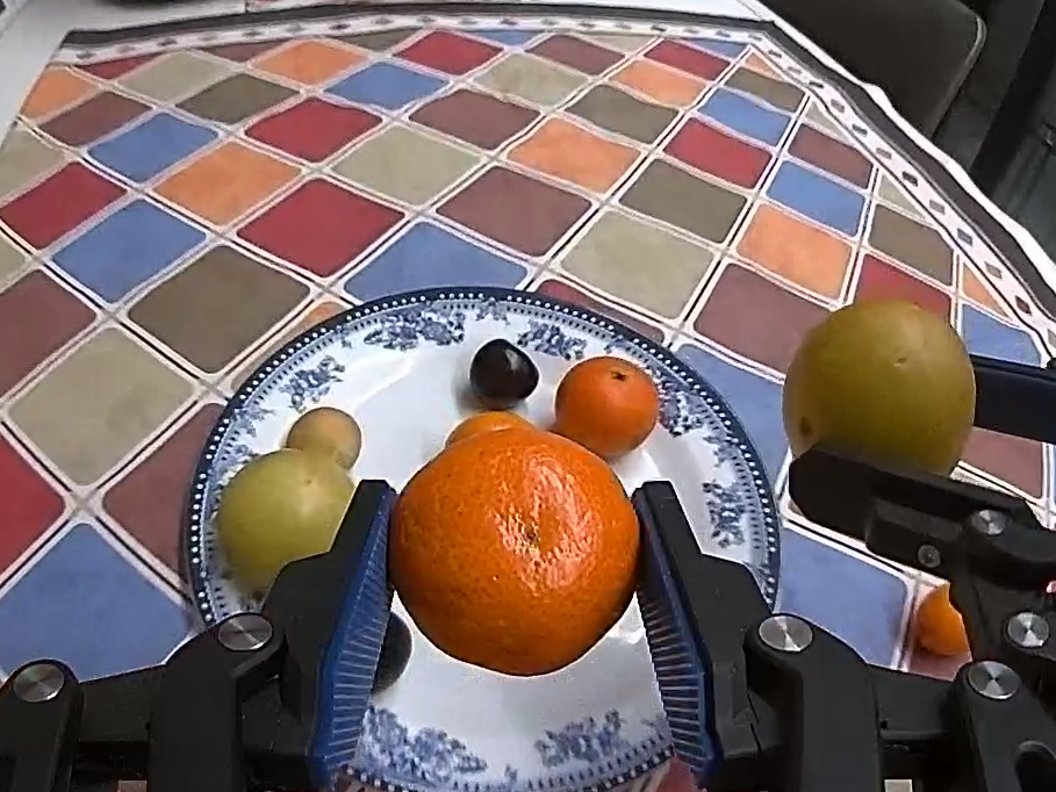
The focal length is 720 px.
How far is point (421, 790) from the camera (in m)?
0.175
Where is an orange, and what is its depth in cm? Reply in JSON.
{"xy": [511, 554], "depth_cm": 9.2}
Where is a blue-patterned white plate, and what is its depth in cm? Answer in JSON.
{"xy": [453, 738], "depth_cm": 19.2}
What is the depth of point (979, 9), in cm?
127.1
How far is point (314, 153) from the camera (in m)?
0.419
